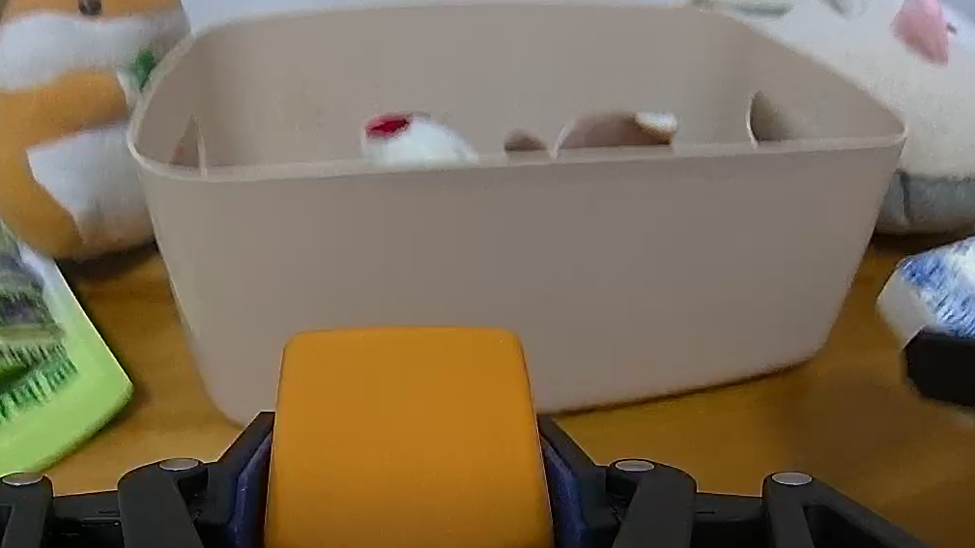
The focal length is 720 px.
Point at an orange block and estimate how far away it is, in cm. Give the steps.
Pixel: (408, 505)
Edge pixels: (269, 479), (544, 479)
Apparent size = 544 - 269 = 275 px
Real size ~ 4.4 cm
Depth = focal length * real size / apparent size = 720 * 4.4 / 275 = 11.5 cm
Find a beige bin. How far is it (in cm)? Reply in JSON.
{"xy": [654, 270], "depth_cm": 23.1}
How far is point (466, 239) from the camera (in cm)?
21.3
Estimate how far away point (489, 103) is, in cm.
40.2
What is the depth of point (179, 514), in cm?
8.5
